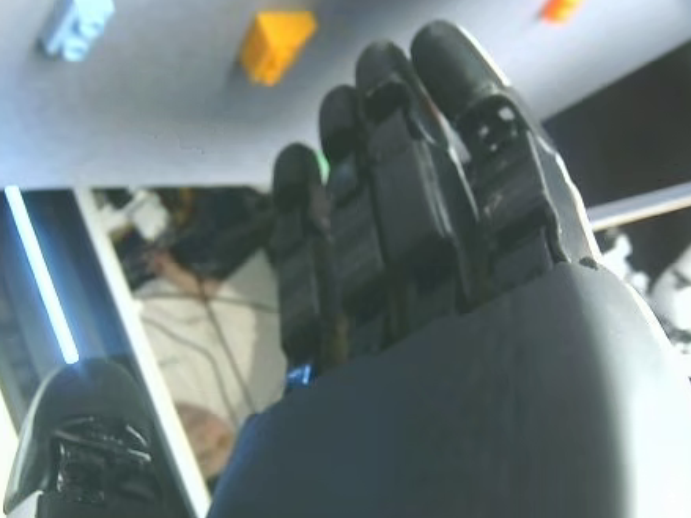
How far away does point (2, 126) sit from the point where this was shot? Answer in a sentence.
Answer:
The camera depth at point (2, 126) is 25.4 centimeters.
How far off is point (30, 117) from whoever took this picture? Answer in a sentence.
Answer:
Relative to the camera, point (30, 117) sits at a depth of 25.6 centimeters.
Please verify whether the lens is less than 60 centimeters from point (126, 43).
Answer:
Yes.
